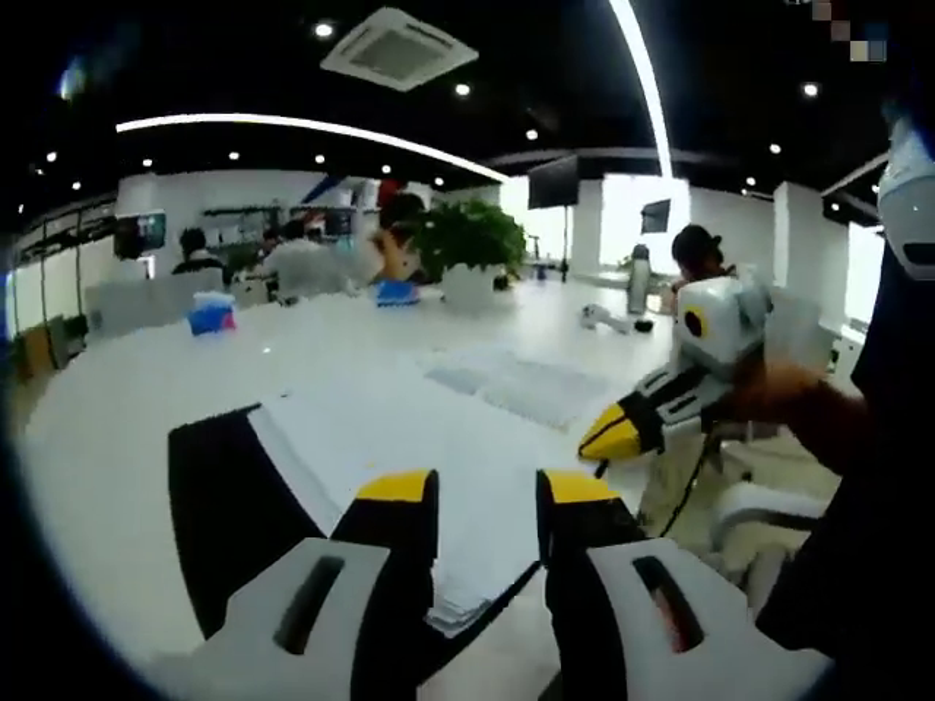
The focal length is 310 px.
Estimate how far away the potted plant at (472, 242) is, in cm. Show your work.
True size ~ 24.8 cm
Edge pixels: (436, 279), (503, 212)
Apparent size = sqrt((503 - 436)**2 + (279 - 212)**2) = 95 px
Distance = focal length * true size / apparent size = 310 * 24.8 / 95 = 80.9 cm
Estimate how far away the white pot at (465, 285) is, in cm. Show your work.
True size ~ 14.9 cm
Edge pixels: (441, 285), (493, 290)
Apparent size = sqrt((493 - 441)**2 + (290 - 285)**2) = 52 px
Distance = focal length * true size / apparent size = 310 * 14.9 / 52 = 88.8 cm
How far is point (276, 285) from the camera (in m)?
2.234
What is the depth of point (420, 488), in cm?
9.2
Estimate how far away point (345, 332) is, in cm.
59.4
